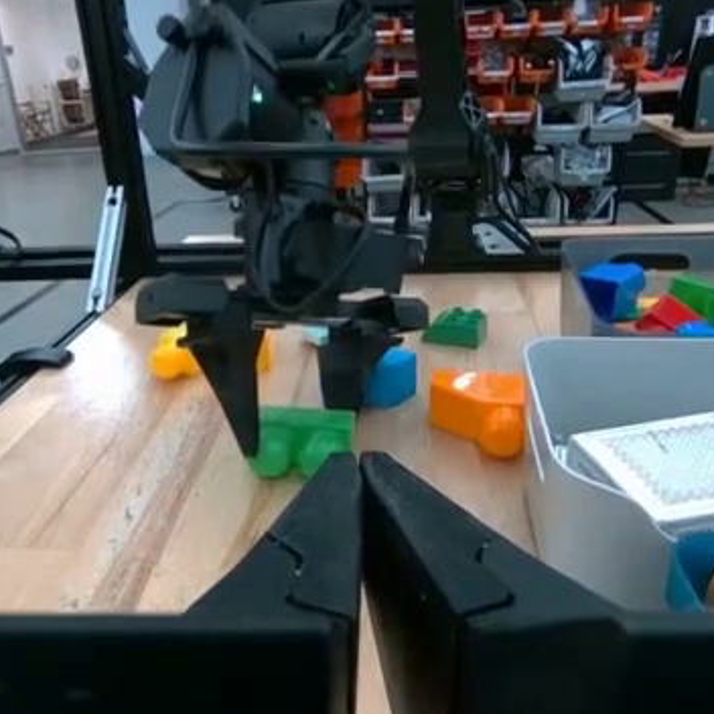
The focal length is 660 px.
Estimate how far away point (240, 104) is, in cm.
31.0
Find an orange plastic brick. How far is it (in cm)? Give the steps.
Position in the image: (477, 398)
Endpoints: (476, 441), (479, 373)
Apparent size = √((479 − 476)² + (441 − 373)²) = 68 px
Physical size ≈ 4.4 cm
Depth = focal length × physical size / apparent size = 660 × 4.4 / 68 = 42.7 cm
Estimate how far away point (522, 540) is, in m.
0.336
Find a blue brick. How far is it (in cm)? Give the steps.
Position in the image: (613, 280)
Endpoints: (585, 293), (639, 293)
Apparent size = 639 − 585 = 54 px
Physical size ≈ 3.5 cm
Depth = focal length × physical size / apparent size = 660 × 3.5 / 54 = 42.8 cm
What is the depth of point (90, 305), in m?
0.694
